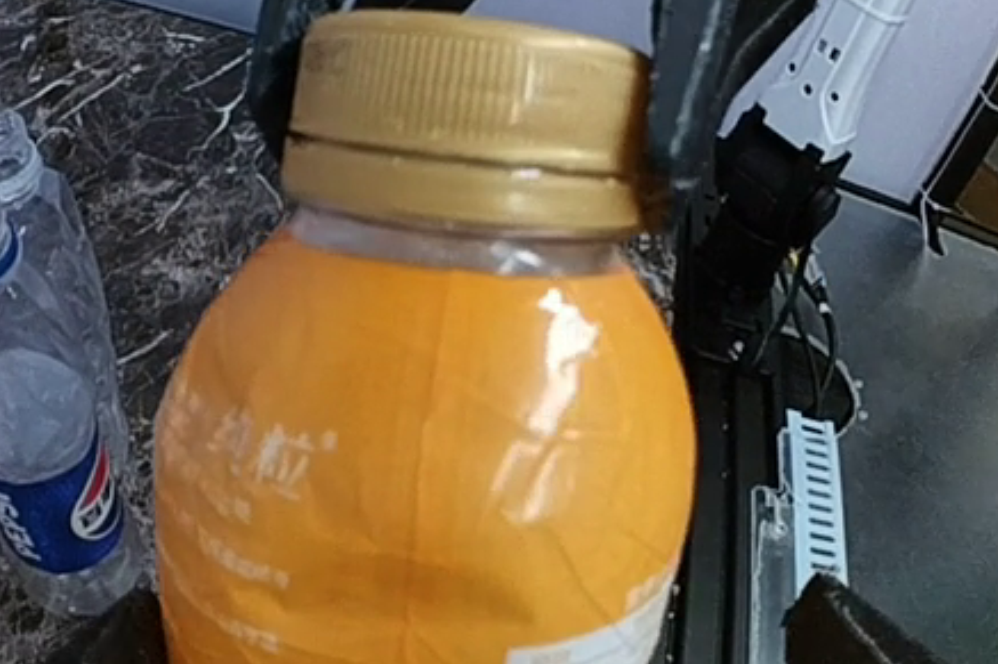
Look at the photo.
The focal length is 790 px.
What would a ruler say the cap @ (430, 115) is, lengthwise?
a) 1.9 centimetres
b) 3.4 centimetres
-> b
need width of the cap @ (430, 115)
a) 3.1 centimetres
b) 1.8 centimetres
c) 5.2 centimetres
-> b
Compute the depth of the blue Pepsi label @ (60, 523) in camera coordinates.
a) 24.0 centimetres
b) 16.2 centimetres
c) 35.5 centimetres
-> a
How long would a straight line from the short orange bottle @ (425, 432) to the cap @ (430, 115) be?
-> 2.7 centimetres
